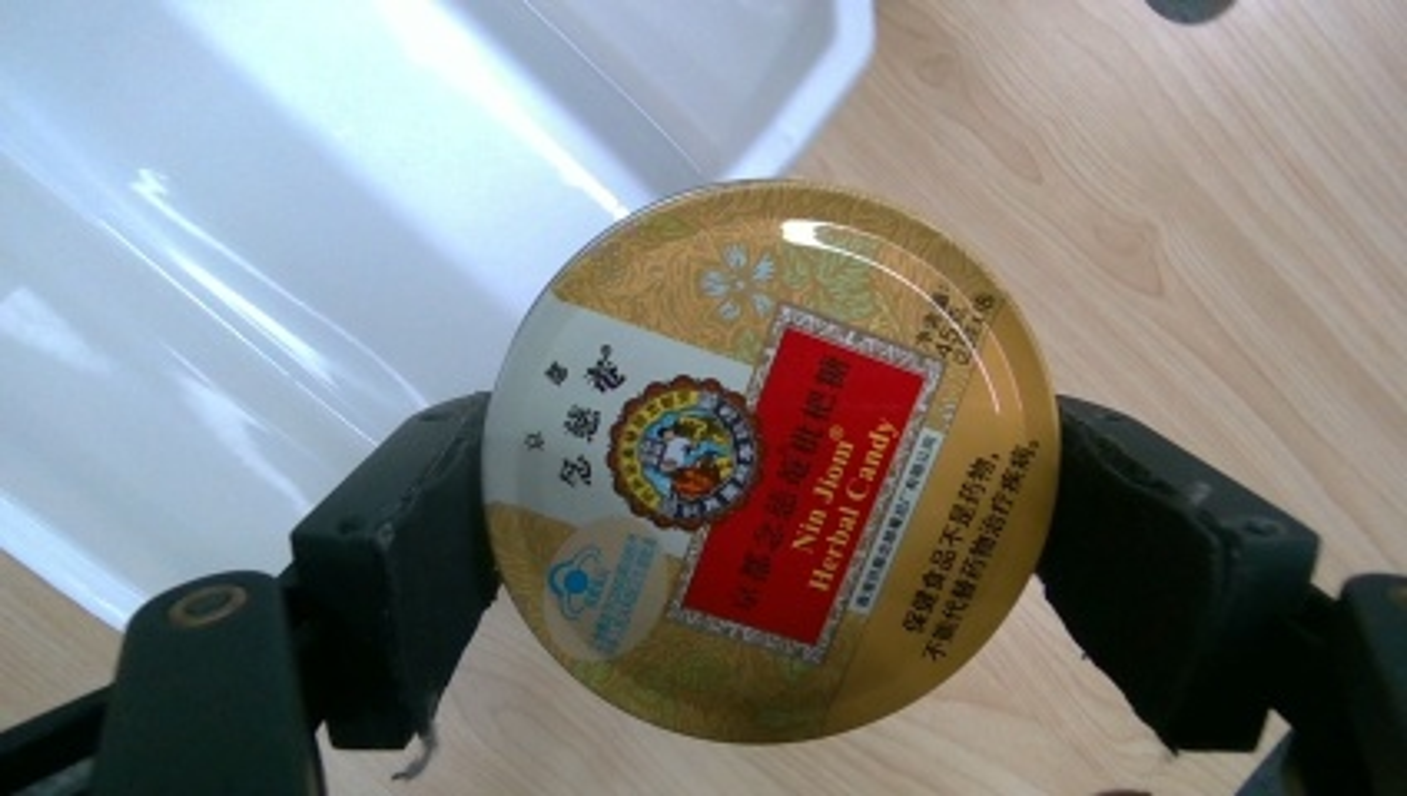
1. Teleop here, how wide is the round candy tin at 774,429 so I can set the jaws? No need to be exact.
~6 centimetres.
